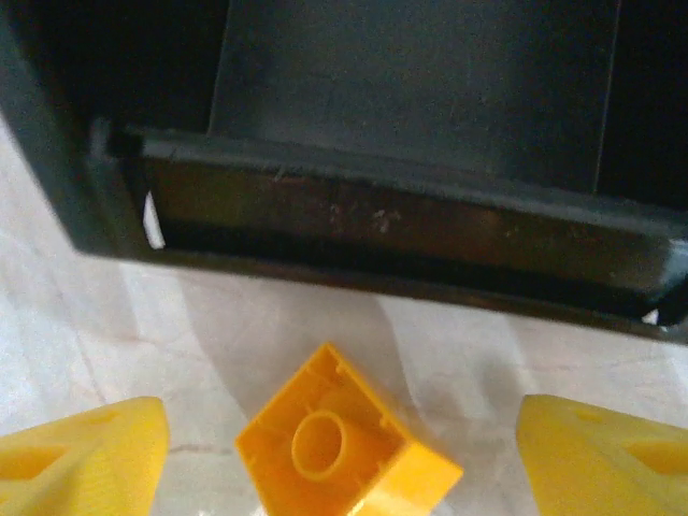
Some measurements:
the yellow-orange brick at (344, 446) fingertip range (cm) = 1.1
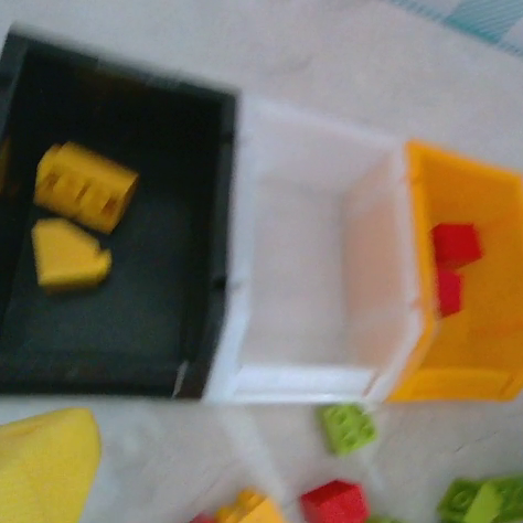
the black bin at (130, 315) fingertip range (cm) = 21.0
